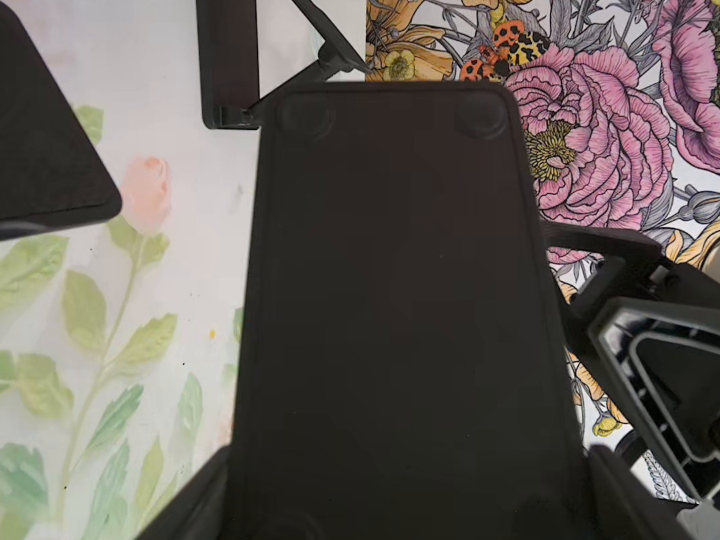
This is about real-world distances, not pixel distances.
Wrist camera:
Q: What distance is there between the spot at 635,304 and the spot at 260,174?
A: ~13.3 centimeters
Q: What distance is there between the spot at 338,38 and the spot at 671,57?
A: ~57.9 centimeters
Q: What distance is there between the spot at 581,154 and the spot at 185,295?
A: ~60.9 centimeters
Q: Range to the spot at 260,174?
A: It's roughly 11.2 centimeters from the lens.
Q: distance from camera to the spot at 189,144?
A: Around 34.6 centimeters.
